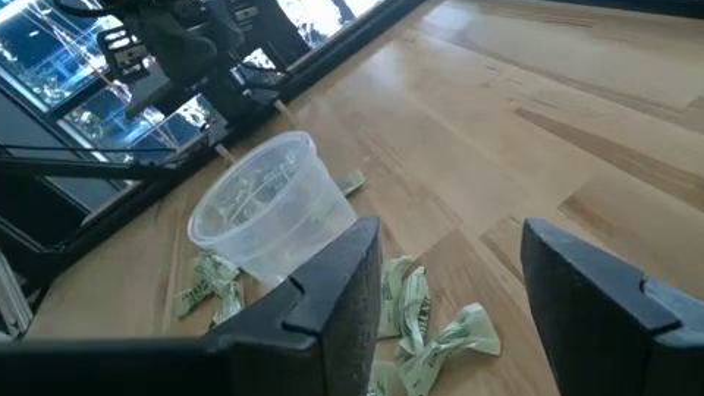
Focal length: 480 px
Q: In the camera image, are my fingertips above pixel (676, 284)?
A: yes
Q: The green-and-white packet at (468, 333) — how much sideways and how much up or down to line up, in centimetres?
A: right: 2.0 cm / down: 11.4 cm
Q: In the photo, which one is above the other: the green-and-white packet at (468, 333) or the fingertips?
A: the fingertips
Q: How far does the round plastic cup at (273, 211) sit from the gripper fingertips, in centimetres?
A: 19.7 cm
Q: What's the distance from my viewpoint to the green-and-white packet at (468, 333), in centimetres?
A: 24.0 cm
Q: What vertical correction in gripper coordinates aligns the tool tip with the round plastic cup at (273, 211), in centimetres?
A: down: 7.6 cm
